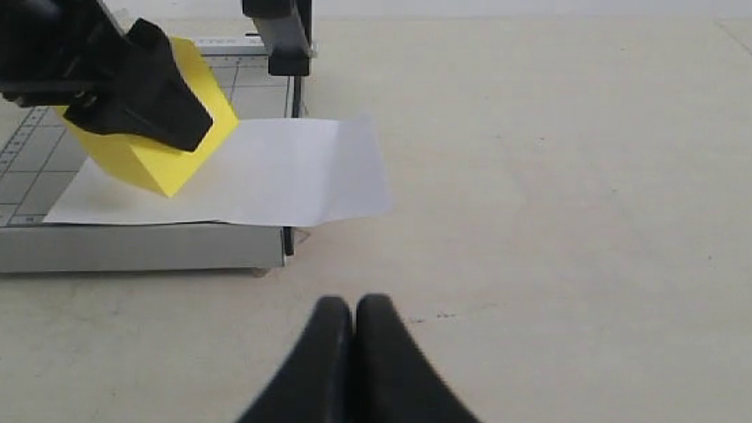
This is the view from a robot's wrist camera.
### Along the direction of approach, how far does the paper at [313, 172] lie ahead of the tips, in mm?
271 mm along the approach axis.

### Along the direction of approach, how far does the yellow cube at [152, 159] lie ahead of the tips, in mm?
225 mm along the approach axis.

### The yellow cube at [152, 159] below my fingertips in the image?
No.

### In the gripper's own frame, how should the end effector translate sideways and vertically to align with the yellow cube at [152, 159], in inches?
The gripper should go 4.0 in left and 1.7 in down.

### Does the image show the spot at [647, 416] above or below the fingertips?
The spot at [647, 416] appears below the fingertips in the image.

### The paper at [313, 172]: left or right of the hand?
Left for the paper at [313, 172].

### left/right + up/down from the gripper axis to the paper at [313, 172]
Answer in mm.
To center the paper at [313, 172] on the tool axis, the gripper moves 21 mm left and 69 mm down.

